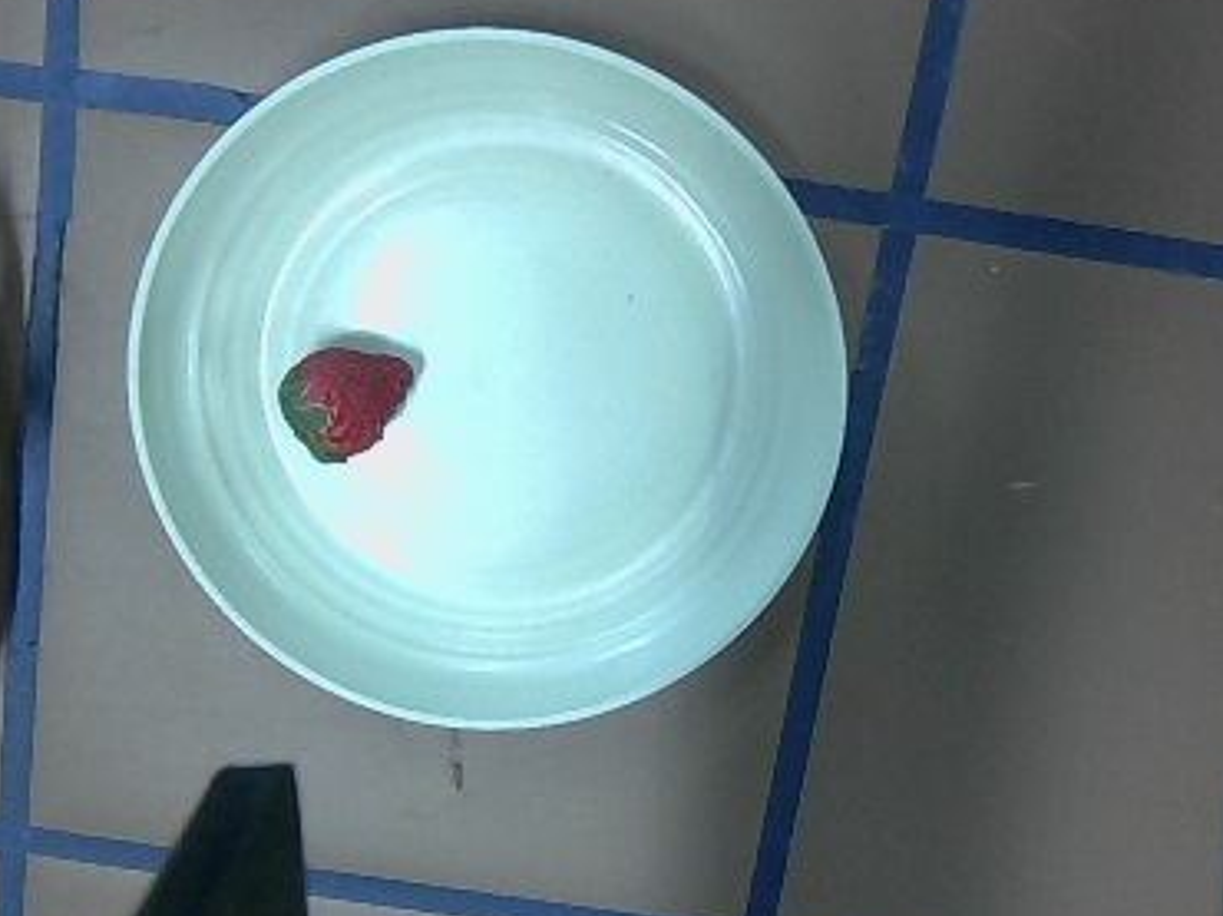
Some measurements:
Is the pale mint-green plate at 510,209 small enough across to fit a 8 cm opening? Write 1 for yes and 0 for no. 0
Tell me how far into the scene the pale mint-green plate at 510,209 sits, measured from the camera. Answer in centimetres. 43.1
